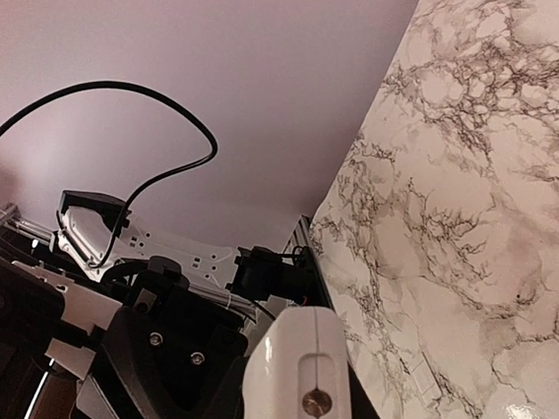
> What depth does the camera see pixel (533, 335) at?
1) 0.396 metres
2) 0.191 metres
2) 0.191 metres
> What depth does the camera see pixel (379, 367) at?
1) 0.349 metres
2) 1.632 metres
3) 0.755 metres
1) 0.349 metres
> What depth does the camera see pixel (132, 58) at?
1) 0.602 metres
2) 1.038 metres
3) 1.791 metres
1) 0.602 metres
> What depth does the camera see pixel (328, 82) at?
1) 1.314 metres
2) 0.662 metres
2) 0.662 metres
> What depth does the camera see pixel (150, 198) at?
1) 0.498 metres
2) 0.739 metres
2) 0.739 metres
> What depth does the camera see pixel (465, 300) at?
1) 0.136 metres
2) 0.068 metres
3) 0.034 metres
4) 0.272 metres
4) 0.272 metres
